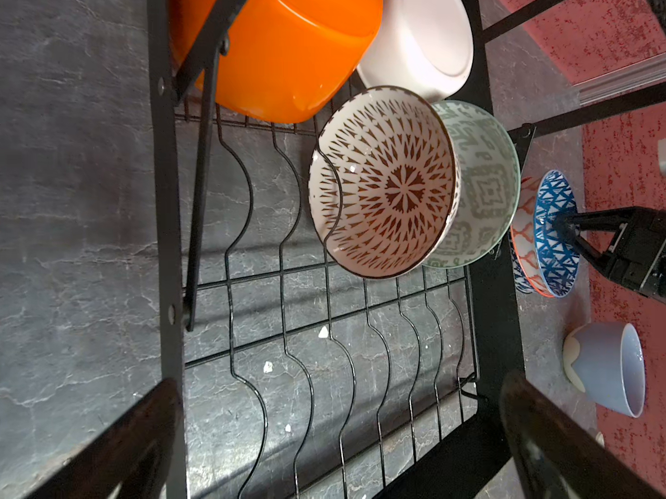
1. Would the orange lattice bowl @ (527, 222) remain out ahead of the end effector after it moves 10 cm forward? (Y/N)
Y
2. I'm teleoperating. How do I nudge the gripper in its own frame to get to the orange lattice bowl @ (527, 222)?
Right: 17.1 cm; down: 5.2 cm; forward: 19.1 cm
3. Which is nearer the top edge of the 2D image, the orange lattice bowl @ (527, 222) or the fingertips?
The orange lattice bowl @ (527, 222)
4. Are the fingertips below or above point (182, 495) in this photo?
Above
